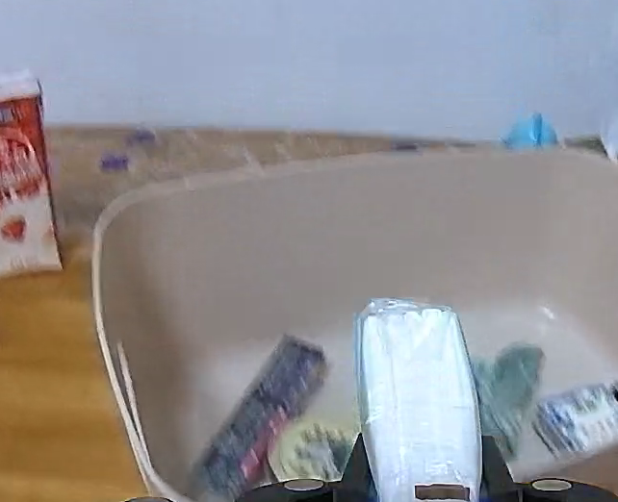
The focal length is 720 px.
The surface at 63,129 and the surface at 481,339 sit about 46.6 cm from each other.
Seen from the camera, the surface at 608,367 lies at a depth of 40.7 cm.
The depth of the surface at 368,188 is 38.1 cm.
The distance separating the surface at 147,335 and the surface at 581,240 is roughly 26.3 cm.
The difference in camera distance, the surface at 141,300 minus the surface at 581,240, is -7.5 cm.
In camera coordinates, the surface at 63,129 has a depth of 67.9 cm.
